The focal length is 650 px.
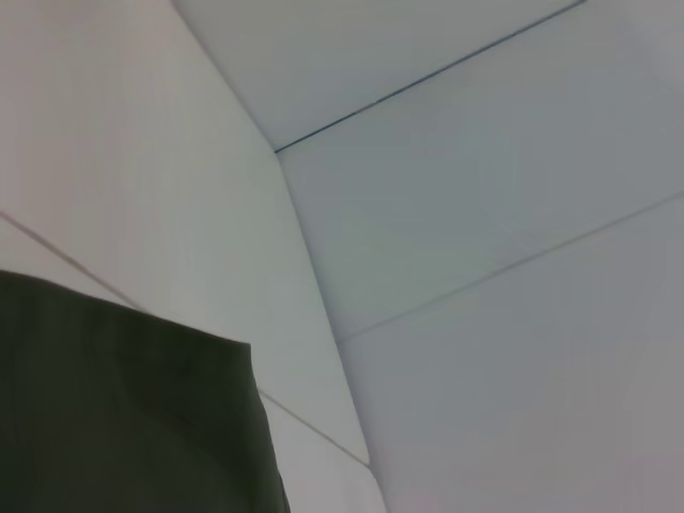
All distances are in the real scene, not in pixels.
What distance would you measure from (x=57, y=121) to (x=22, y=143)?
57mm

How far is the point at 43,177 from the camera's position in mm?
384

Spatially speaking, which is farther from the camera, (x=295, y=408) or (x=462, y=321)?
(x=462, y=321)

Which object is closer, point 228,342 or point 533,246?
point 228,342

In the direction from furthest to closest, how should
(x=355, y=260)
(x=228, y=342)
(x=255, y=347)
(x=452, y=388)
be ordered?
(x=355, y=260) > (x=452, y=388) > (x=255, y=347) > (x=228, y=342)

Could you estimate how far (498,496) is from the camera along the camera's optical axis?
2.586ft

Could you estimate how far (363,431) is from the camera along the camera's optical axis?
2.903 feet

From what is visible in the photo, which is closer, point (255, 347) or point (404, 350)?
point (255, 347)

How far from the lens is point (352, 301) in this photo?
3.213 feet

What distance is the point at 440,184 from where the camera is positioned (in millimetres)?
1007

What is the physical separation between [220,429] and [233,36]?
0.764 metres

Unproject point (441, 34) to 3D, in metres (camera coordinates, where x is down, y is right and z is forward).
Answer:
(-0.360, 0.171, 1.042)

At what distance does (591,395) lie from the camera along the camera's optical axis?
79.7 centimetres

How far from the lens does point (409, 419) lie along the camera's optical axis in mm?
870

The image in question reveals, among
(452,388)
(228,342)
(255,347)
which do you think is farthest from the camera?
(452,388)

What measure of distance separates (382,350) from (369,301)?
0.079m

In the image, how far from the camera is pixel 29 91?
413 millimetres

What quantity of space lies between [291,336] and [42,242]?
0.410 meters

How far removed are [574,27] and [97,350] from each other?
98.3 cm

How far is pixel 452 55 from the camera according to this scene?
3.524ft

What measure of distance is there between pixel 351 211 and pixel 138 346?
0.792 meters

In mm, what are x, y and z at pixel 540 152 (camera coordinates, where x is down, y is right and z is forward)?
(-160, 302, 962)

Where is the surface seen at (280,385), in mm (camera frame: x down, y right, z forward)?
(121, -52, 633)
